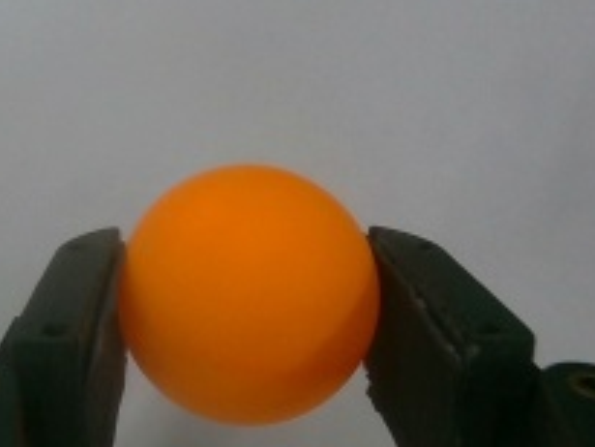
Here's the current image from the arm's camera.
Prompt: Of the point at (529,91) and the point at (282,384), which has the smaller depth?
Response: the point at (282,384)

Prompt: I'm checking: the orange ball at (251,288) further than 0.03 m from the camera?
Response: yes

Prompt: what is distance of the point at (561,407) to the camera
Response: about 0.068 m

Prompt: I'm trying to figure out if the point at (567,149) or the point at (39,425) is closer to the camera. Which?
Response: the point at (39,425)

